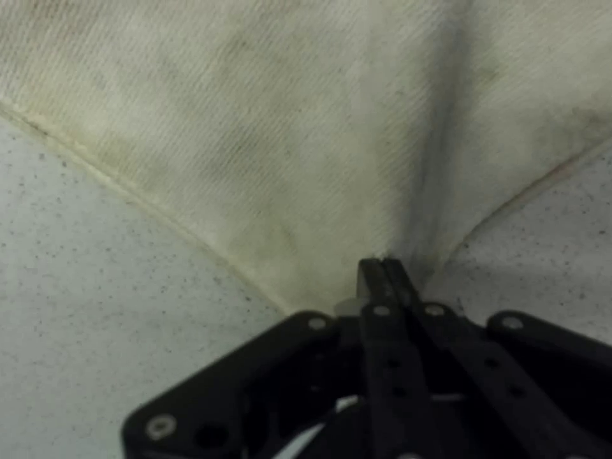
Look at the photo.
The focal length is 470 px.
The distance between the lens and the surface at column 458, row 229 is 8.0 inches.
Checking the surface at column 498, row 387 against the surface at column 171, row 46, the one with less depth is the surface at column 498, row 387.
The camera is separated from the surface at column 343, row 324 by 5.1 inches.
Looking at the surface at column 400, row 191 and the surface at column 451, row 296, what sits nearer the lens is the surface at column 400, row 191.
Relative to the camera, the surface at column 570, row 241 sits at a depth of 8.2 inches.
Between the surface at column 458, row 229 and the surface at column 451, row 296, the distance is 1.6 inches.
